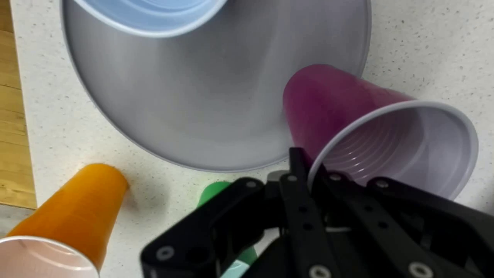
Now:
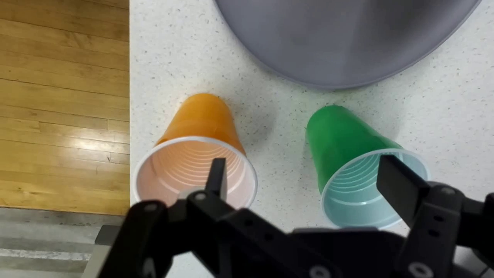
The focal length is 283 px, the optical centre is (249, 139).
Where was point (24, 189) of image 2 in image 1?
[7, 186]
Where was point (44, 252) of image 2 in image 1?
hidden
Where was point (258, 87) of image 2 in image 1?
[150, 161]
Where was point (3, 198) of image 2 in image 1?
out of view
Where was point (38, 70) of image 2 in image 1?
hidden
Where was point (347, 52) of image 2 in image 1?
[227, 142]
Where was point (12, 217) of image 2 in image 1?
out of view
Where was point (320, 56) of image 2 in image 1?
[201, 142]
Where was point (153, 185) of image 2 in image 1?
[19, 257]
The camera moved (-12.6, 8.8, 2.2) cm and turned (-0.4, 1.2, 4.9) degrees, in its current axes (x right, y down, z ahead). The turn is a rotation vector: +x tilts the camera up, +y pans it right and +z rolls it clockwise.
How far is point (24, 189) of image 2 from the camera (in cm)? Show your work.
Same point in image 1: (7, 186)
Lens distortion: small
Corrected for the turn = (7, 186) rotated by (0.4, -1.2, -4.9) degrees = (2, 206)
Disparity in x = 2 - 24 = -22 px
Pixels from centre = 2 - 249 = -247 px
Depth = (focal length · move right - pixels from centre · move ahead) / disparity = (283 · (-12.6) - (-247) · 2.2) / (-22) = (-3565.8 - (-543.4)) / (-22) = -3022.4 / (-22) = 137.4 cm
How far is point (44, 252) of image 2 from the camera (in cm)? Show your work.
Same point in image 1: hidden, so can't triangulate
Depth ≈ 162.1 cm
